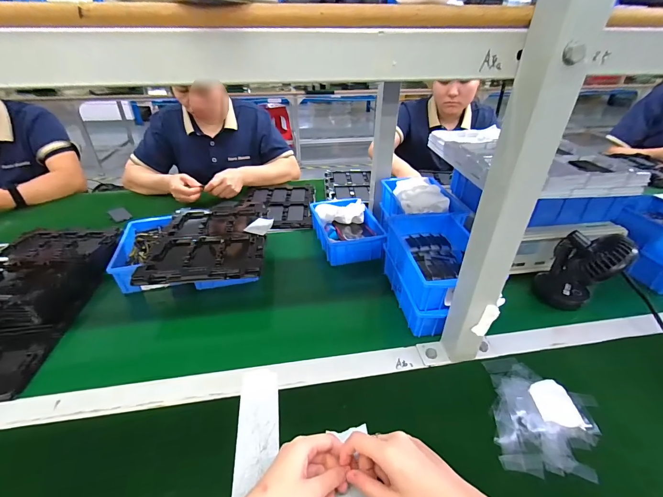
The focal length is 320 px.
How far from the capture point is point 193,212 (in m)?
0.77

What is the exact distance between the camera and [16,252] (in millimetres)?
678

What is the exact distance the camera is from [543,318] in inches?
25.81

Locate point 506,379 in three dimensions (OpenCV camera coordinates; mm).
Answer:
(257, 192, 467)

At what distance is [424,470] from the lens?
304 mm

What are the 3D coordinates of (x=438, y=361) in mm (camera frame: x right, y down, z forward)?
(165, 175, 489)

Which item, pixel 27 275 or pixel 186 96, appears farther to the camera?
pixel 186 96

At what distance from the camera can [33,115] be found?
1.02 m

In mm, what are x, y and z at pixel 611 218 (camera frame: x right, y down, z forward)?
(593, -64, 675)

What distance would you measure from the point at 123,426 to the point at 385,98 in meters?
0.73

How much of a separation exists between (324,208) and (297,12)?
20.02 inches

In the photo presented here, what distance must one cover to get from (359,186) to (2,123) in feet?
3.75

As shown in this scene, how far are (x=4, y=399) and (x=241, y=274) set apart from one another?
0.36m

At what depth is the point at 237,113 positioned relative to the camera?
1061 mm

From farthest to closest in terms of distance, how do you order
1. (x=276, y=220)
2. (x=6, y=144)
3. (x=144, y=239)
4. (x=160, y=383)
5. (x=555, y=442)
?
1. (x=6, y=144)
2. (x=276, y=220)
3. (x=144, y=239)
4. (x=160, y=383)
5. (x=555, y=442)

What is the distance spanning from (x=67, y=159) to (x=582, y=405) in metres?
1.44

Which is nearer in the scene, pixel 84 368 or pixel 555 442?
pixel 555 442

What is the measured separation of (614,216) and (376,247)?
511 millimetres

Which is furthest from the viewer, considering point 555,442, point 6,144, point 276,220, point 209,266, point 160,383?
point 6,144

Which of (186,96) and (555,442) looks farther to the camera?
(186,96)

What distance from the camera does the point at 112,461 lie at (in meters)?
0.36

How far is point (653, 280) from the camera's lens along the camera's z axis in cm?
67.2

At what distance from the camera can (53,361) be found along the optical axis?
1.900 ft
